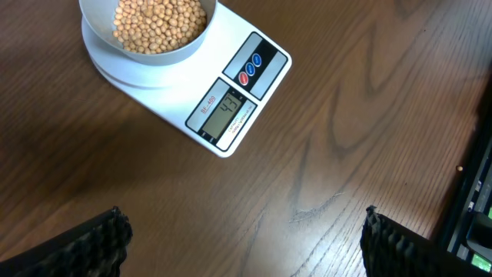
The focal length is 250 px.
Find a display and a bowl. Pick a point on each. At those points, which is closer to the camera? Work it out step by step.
Display: pixel (229, 105), depth ≈ 28.2 cm
Bowl: pixel (93, 14), depth ≈ 21.8 cm
Compare the depths: 21.8 < 28.2
Closer: bowl
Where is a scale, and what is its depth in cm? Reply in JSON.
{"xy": [207, 92], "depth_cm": 27.7}
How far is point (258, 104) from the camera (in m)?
0.291
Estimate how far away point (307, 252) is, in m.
0.284
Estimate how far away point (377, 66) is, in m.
0.341
